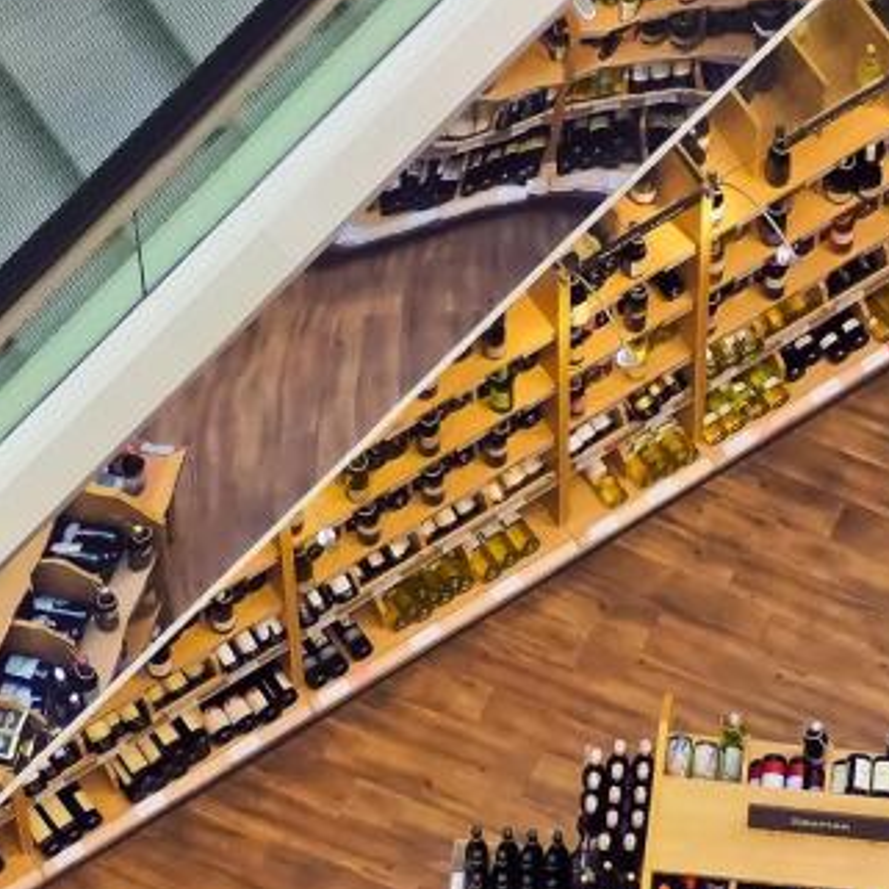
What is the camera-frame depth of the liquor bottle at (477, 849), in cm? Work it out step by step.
Edge pixels: (477, 825), (477, 873)
Real size across the view ≈ 15.6 cm
Apparent size = 873 - 825 = 48 px
Focal length ≈ 4430 px
Depth = focal length × real size / apparent size = 4430 × 15.6 / 48 = 1439.8 cm
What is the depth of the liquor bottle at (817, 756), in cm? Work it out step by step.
Edge pixels: (817, 721), (812, 790)
Real size across the view ≈ 21.9 cm
Apparent size = √((817 - 812)² + (790 - 721)²) = 69 px
Depth = focal length × real size / apparent size = 4430 × 21.9 / 69 = 1406.0 cm
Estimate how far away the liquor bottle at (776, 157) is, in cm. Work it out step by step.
Edge pixels: (780, 125), (775, 188)
Real size across the view ≈ 21.2 cm
Apparent size = √((780 - 775)² + (188 - 125)²) = 63 px
Depth = focal length × real size / apparent size = 4430 × 21.2 / 63 = 1490.7 cm
